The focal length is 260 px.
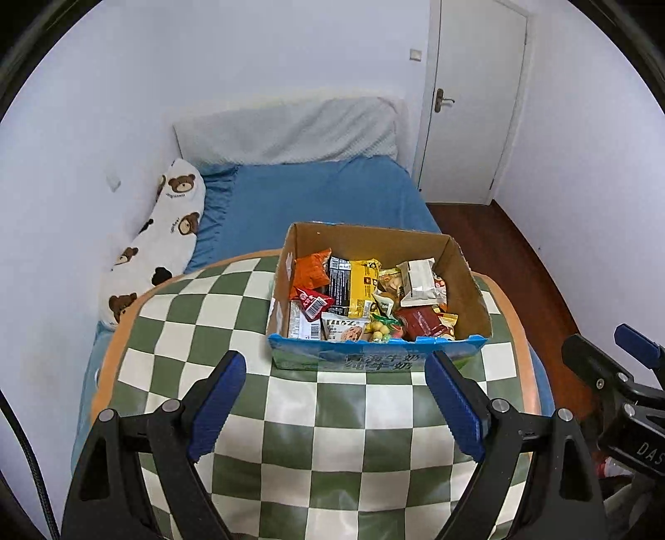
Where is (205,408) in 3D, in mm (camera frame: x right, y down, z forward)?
(-44, 43, 71)

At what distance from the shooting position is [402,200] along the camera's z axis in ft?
4.154

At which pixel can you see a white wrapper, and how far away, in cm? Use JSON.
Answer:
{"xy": [420, 280], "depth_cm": 44.1}

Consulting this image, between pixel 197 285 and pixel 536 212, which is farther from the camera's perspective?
pixel 536 212

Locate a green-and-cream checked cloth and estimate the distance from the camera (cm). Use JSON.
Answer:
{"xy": [332, 435], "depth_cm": 34.3}

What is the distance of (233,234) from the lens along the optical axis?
3.753 feet

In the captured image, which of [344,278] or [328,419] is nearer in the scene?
[328,419]

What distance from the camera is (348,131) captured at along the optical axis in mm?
1468

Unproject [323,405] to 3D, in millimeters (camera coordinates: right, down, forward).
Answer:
(-15, 196, 369)

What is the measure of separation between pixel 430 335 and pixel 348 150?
152.2cm

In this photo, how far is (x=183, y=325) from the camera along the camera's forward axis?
0.427m

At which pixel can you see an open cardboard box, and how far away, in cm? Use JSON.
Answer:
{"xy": [467, 286], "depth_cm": 43.3}

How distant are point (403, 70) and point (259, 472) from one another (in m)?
1.969

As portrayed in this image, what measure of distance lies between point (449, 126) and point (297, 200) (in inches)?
51.10

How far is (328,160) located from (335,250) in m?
1.289

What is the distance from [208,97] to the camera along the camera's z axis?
1.186 metres

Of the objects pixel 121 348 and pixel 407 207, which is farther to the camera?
pixel 407 207

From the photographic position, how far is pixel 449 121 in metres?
1.476

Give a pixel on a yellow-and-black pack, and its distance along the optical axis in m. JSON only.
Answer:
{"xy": [357, 286], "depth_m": 0.472}

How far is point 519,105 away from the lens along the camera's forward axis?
4.112 feet

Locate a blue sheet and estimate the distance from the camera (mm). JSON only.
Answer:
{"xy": [315, 195], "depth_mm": 1319}

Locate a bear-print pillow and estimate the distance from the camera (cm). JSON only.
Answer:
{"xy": [166, 232], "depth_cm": 104.7}

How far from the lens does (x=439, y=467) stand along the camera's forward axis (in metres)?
0.312
